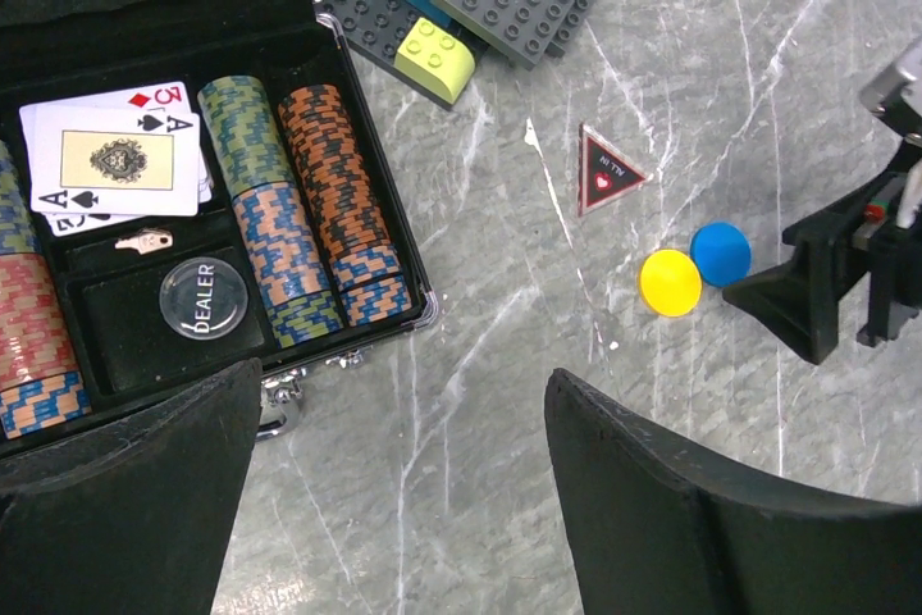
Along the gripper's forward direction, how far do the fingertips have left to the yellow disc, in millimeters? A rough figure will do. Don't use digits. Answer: one hundred ninety-six millimetres
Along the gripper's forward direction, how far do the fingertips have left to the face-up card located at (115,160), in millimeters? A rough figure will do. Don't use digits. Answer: one hundred eighty-four millimetres
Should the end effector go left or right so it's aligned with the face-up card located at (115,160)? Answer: left
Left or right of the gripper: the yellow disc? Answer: right
